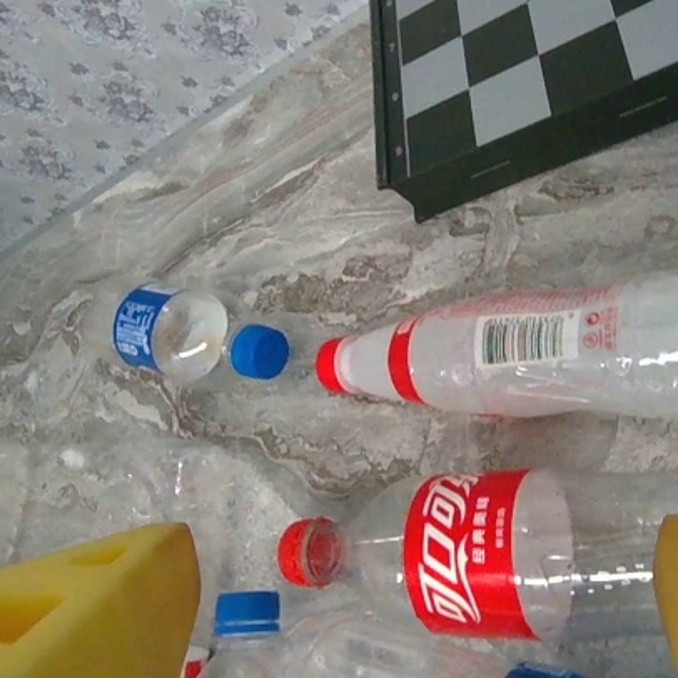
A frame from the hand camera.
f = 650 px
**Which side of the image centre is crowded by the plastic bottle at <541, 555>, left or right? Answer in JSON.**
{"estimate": "right"}

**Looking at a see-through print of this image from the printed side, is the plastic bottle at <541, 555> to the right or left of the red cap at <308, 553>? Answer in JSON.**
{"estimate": "right"}

